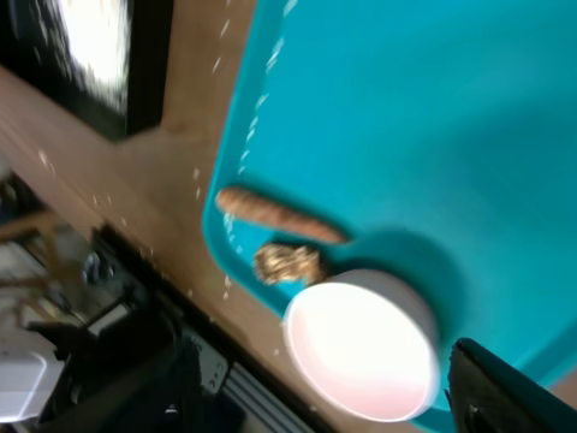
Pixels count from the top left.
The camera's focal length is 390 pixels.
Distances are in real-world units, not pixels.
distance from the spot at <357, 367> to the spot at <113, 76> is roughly 36 centimeters
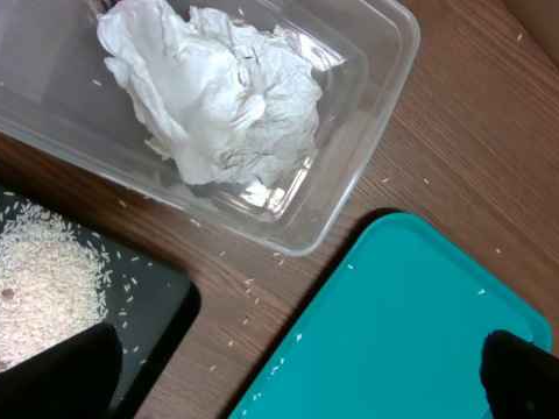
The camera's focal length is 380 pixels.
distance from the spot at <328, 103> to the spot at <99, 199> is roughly 22 centimeters
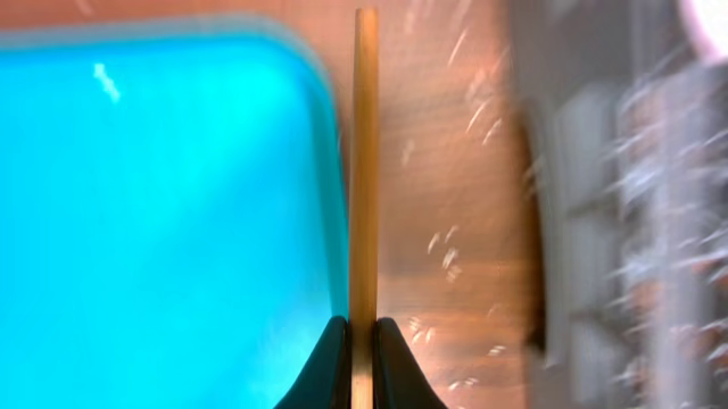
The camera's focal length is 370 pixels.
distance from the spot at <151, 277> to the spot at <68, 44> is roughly 14 centimeters
